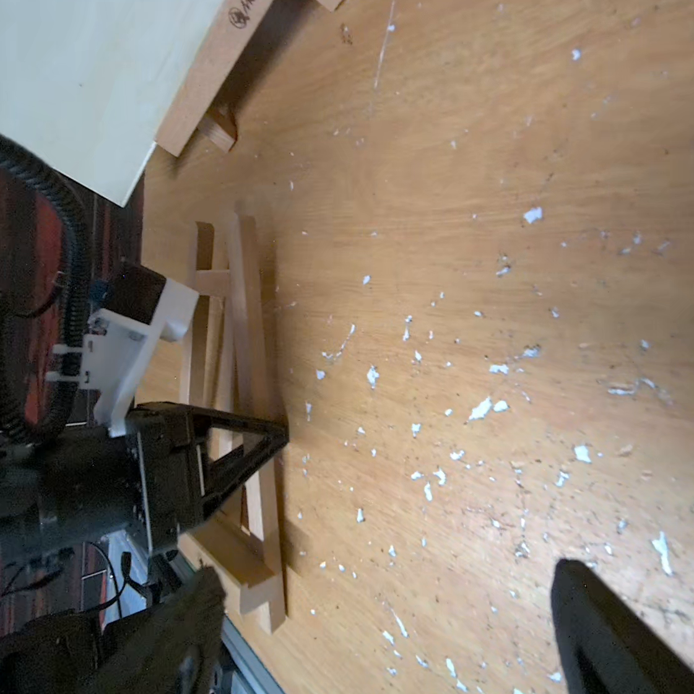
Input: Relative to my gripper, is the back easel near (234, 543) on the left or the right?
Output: Left.
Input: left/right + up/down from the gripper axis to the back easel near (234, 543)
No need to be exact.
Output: Left: 11 cm, down: 17 cm.
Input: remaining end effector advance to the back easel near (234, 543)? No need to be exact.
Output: 16 cm.
